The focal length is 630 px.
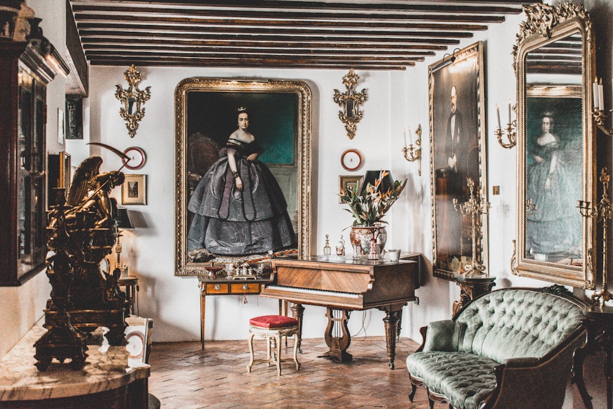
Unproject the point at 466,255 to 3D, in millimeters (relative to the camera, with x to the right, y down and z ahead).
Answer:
(1582, 504, 6254)

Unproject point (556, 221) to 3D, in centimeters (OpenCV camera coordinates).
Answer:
(182, 12, 459)

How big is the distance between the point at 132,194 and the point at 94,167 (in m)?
4.77

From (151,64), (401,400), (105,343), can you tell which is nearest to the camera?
(105,343)

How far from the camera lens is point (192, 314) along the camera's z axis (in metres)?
7.86

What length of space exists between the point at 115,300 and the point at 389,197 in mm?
4616

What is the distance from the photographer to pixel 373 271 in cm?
603

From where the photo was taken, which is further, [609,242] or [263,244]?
[263,244]

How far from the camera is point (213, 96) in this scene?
7926 millimetres

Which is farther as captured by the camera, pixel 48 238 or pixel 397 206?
pixel 397 206

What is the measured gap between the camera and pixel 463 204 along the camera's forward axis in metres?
6.31

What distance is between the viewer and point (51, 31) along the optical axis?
3.76m

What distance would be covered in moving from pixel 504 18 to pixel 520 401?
348 centimetres

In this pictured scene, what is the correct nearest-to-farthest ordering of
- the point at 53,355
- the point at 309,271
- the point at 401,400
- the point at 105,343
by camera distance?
the point at 53,355 < the point at 105,343 < the point at 401,400 < the point at 309,271

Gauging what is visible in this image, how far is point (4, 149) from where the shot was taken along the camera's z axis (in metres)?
2.55

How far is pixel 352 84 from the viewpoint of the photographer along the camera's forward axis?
809 centimetres

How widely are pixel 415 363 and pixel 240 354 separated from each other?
2862mm

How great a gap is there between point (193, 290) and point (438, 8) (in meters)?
4.45

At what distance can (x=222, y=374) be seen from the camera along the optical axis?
6215 millimetres

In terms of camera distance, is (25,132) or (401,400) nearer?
(25,132)

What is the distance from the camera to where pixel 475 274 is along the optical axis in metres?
5.71

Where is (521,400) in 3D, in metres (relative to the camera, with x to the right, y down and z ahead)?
(1.30, 1.18, 3.81)

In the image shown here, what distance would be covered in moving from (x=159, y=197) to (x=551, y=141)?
15.9ft
